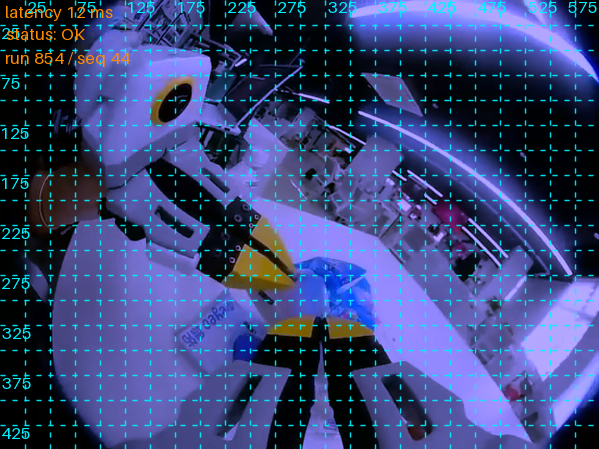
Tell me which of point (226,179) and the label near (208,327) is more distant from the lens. My answer is the label near (208,327).
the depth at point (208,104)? Close to 0.552 m.
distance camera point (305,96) About 4.563 m from the camera.
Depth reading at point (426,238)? Around 2.306 m.
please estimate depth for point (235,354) The depth is 0.171 m.
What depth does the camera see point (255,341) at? I'd estimate 0.202 m.
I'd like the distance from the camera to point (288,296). Close to 0.126 m.
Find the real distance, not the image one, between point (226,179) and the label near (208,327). About 0.161 m, straight-line.
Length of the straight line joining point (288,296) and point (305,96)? roughly 5.767 m
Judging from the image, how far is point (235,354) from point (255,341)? Just about 0.035 m.
